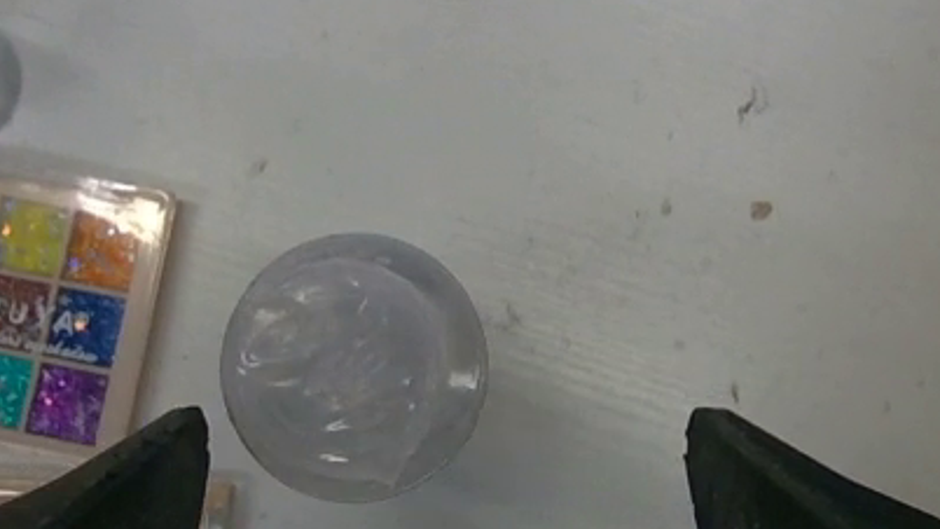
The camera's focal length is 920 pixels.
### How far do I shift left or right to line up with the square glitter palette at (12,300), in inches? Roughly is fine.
Left by 4 in

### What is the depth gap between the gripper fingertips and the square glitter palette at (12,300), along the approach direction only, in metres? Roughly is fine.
0.07 m

